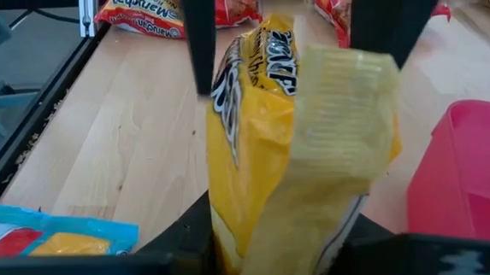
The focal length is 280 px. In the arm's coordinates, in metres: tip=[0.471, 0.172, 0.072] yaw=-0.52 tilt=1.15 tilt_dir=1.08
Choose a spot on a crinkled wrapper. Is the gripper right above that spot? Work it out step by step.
Crinkled wrapper: pixel (293, 145)
Going straight down, the gripper lands at: (250, 202)
Error right in the image ~ 0.006 m
Error up in the image ~ -0.027 m (measured parallel to the ground, though from here the point appears above the landing spot)
Image right, in the arm's axes = (cos(yaw), sin(yaw)) = (cos(-0.52), sin(-0.52)) = (0.868, -0.497)
Image up, in the arm's axes = (-sin(yaw), cos(yaw)) = (0.497, 0.868)
Move = error right * image right + error up * image up = 0.006 * (0.868, -0.497) + (-0.027) * (0.497, 0.868) = (-0.008, -0.026) m
Target = tip + move = (0.471, 0.172) + (-0.008, -0.026) = (0.463, 0.146) m
Distance to move = sqrt((-0.008)**2 + (-0.026)**2) = 0.027 m
Lined up (within 0.02 m)? 0.027 >= 0.02, so no
